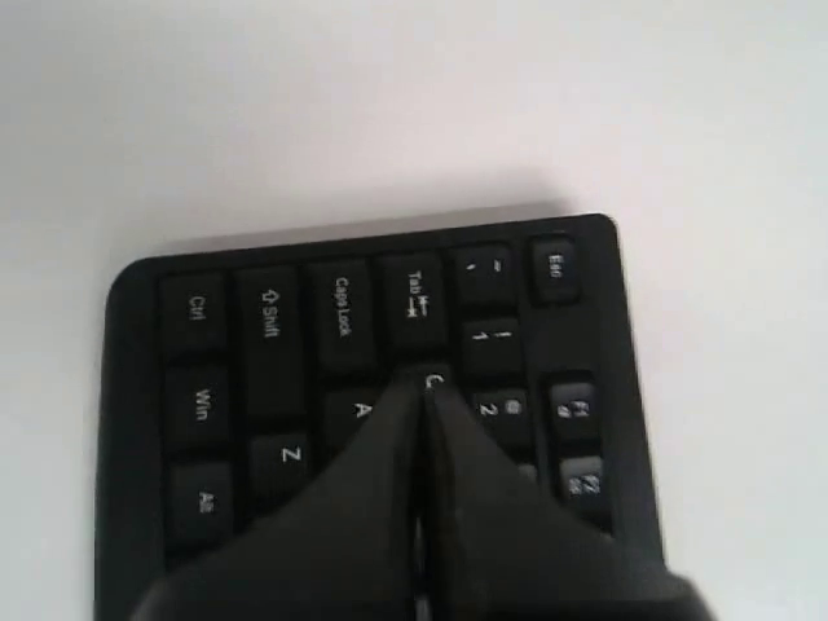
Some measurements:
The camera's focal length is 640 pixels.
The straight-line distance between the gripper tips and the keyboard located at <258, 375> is 6 centimeters.
